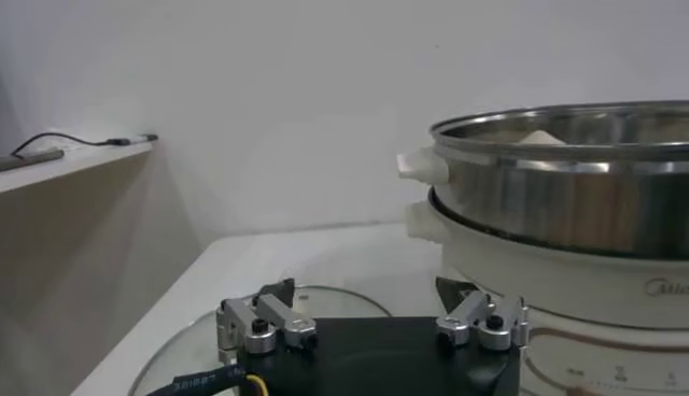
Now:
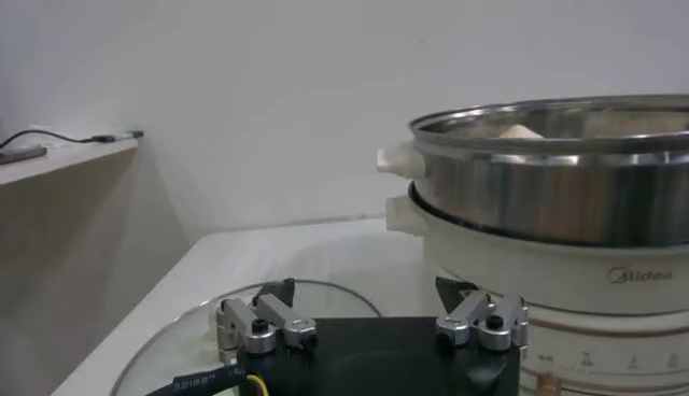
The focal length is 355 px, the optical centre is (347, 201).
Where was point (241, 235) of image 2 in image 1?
[253, 239]
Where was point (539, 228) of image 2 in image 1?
[572, 237]
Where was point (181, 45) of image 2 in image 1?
[196, 49]
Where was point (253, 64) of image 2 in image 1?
[268, 68]
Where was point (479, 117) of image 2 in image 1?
[501, 122]
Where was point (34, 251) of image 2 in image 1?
[48, 252]
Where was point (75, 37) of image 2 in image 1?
[93, 41]
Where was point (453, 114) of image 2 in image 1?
[475, 119]
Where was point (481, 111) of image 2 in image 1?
[503, 116]
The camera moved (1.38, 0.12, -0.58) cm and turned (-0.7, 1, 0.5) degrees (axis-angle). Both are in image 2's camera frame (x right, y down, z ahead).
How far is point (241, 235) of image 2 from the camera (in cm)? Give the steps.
Same point in image 1: (253, 239)
Lens distortion: small
Corrected for the turn = (253, 239) rotated by (0.7, -1, -0.5) degrees = (247, 236)
Disparity in x = 247 − 241 = 6 px, too small to triangulate
Depth ≈ 71.2 cm
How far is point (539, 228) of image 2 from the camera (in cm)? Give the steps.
Same point in image 1: (572, 237)
Lens distortion: small
Corrected for the turn = (572, 237) rotated by (0.7, -1, -0.5) degrees = (563, 230)
Disparity in x = 563 − 539 = 24 px
Pixels from centre = 563 − 347 = 216 px
Depth = (focal length × move right − pixels from centre × move ahead) / disparity = (355 × 1.38 − 216 × (-0.58)) / 24 = (489.9 − (-125.28)) / 24 = 615.18 / 24 = 25.6 cm
